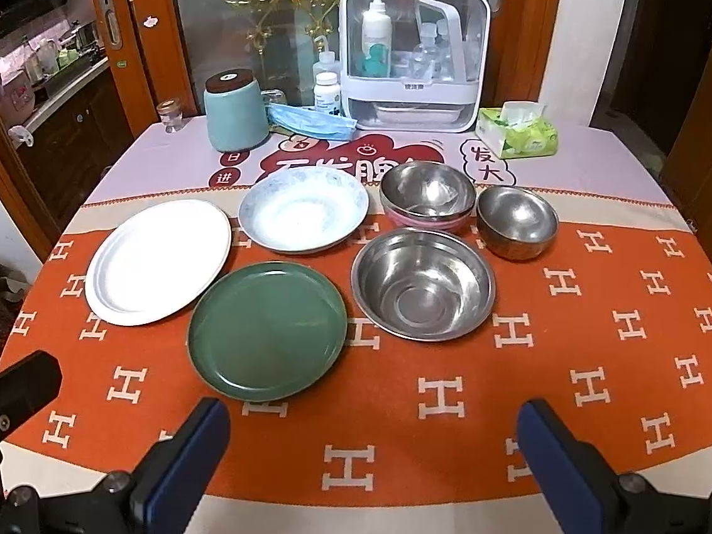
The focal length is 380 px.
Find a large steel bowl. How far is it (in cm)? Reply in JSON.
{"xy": [419, 284], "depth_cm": 44.9}
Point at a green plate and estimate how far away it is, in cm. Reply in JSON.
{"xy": [269, 327], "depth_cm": 40.9}
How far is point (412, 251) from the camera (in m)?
0.443
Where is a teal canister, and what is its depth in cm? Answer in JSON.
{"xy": [234, 102], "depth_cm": 56.5}
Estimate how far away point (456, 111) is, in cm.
64.6
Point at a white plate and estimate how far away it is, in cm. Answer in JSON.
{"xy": [164, 256], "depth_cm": 47.9}
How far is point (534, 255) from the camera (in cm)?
45.5
